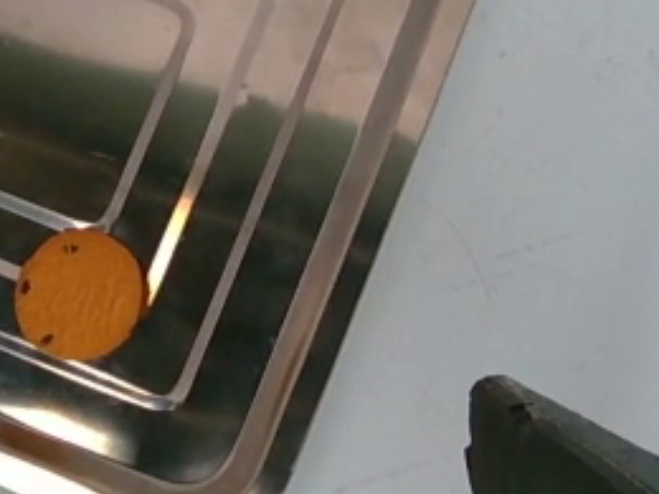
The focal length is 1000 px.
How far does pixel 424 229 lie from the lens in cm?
34.1

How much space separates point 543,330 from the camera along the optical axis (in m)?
0.34

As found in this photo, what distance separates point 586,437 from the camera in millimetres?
120

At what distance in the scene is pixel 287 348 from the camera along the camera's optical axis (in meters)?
0.33

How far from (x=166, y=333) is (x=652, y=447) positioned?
0.16 metres

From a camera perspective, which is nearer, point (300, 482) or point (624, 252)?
point (300, 482)

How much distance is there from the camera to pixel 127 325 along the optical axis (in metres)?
0.32

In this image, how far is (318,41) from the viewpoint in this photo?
346mm

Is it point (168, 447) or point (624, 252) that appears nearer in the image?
point (168, 447)

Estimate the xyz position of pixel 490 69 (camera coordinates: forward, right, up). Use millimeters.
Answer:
(352, 53, 60)

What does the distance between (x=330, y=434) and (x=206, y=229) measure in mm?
79

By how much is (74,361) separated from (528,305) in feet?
0.50

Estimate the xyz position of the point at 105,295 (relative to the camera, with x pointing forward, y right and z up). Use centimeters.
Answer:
(31.6, -7.3, -1.6)

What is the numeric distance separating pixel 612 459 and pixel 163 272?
0.760 ft

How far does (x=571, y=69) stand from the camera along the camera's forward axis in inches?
14.01

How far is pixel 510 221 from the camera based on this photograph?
0.34 m

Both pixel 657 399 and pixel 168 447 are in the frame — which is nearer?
pixel 168 447

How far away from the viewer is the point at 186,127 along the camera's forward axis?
0.34m

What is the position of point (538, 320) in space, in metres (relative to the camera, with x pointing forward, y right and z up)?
(0.340, 0.068, -0.025)

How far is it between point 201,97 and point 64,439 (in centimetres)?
12.4

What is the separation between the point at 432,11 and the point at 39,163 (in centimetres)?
14.3
